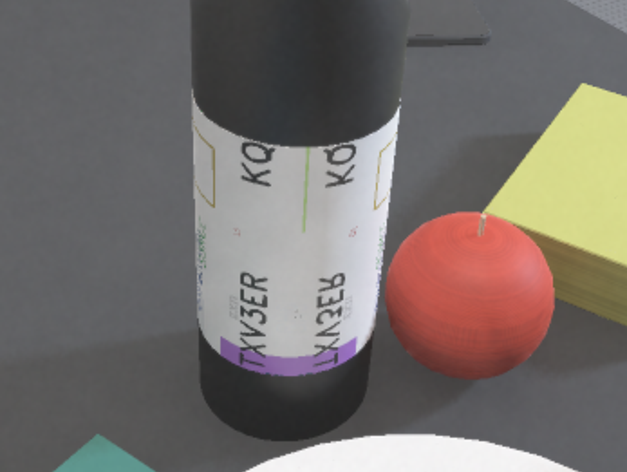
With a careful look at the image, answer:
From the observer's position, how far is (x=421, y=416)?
43.8 centimetres

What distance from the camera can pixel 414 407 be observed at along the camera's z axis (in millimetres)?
442

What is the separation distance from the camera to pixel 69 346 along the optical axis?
0.463 m

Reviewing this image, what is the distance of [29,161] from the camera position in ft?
1.880

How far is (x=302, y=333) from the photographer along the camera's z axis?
15.18 inches

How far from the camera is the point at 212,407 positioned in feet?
1.426

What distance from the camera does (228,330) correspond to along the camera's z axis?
1.294ft

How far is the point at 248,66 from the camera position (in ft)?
1.034
